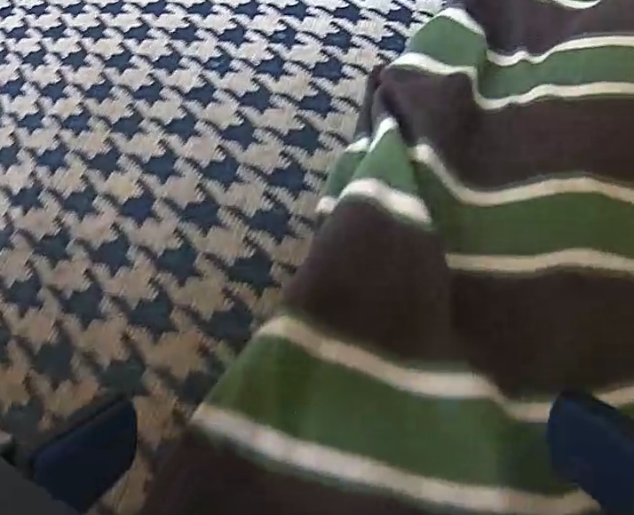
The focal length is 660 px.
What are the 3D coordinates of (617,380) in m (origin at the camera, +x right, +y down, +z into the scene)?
(0.080, 0.033, 0.162)

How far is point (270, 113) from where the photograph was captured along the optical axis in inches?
10.34

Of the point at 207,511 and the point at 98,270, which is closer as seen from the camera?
the point at 207,511

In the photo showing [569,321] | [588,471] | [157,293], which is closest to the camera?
[588,471]

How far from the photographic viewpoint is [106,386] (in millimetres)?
182

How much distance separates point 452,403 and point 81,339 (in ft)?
0.37

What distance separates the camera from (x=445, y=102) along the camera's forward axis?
22.1cm

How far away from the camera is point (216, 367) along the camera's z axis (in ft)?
0.61

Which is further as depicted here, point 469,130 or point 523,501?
point 469,130

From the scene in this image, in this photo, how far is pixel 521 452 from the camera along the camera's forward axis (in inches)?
6.13

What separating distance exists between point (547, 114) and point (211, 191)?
0.12 meters

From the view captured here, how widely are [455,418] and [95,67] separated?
0.23 metres

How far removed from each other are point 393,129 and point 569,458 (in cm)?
11.9

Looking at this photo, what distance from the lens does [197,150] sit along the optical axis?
249 mm

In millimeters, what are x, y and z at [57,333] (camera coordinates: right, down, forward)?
(-82, 24, 196)

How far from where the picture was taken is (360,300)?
6.95 inches

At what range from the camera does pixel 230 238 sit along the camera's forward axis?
0.22 metres

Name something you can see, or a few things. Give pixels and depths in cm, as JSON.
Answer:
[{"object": "houndstooth seat", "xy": [26, 164], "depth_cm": 25.3}]
